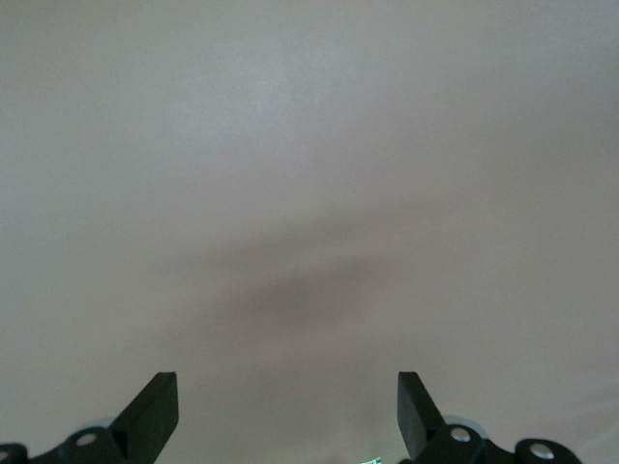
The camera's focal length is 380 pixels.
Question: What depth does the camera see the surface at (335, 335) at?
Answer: 58.0 centimeters.

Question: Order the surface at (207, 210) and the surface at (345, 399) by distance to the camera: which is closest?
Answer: The surface at (207, 210).

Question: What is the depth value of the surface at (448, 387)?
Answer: 61.5 centimeters.

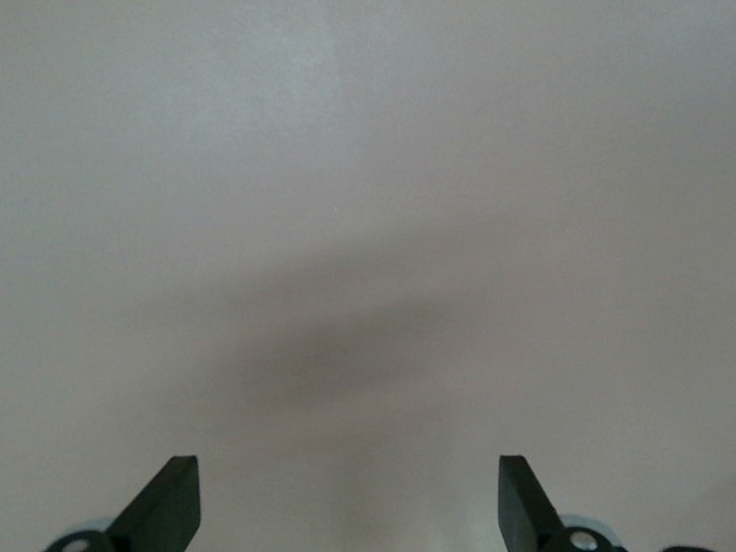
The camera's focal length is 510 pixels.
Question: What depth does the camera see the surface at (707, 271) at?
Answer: 57.6 centimeters.

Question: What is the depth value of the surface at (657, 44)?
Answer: 51.0 centimeters.

